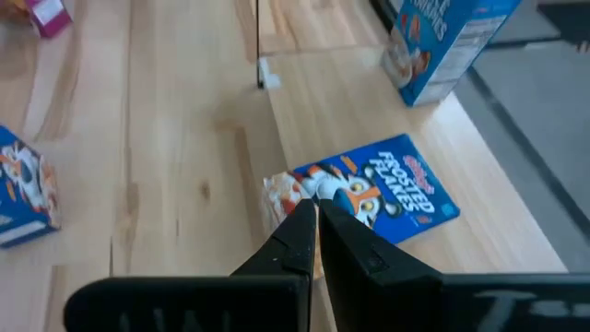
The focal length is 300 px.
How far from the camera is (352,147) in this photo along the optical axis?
0.272 m

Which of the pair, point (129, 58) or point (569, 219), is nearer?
point (129, 58)

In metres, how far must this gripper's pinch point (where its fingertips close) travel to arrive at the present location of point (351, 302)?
0.043

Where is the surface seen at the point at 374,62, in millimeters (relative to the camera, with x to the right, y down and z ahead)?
(91, -113, 330)

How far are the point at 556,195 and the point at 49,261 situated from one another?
68.64 inches

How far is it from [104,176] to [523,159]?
169.5 cm

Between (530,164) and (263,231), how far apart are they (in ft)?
5.260

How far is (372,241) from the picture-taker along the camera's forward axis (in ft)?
0.238

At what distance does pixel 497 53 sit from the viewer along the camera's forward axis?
1.792 metres

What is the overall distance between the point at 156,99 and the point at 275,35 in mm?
180

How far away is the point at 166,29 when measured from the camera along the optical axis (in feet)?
1.297

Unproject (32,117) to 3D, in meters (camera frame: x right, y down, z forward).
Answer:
(-0.272, -0.049, 0.310)

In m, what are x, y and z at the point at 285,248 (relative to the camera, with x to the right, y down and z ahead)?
(-0.002, 0.019, 0.068)

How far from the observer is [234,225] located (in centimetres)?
27.2

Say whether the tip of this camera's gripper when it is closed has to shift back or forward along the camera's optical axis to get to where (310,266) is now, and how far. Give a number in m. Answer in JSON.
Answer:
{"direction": "back", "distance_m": 0.047}

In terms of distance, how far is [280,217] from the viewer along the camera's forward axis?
0.645 ft

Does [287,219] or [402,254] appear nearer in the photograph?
[402,254]

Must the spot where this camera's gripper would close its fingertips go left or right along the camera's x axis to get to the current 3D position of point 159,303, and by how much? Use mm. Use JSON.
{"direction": "left", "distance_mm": 26}

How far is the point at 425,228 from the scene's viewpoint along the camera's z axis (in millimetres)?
195

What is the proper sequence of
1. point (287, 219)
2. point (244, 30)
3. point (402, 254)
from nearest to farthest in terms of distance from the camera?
point (402, 254)
point (287, 219)
point (244, 30)

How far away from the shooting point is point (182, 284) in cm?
3.4

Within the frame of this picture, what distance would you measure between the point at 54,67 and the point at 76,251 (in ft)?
0.757

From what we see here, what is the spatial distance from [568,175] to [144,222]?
5.894 feet

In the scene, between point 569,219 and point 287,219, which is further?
point 569,219

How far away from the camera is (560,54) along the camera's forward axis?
1.829 meters

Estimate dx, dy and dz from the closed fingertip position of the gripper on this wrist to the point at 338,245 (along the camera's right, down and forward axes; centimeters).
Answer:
(0.1, 0.2, -3.3)

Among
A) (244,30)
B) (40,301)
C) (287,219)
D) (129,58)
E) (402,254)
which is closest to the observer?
(402,254)
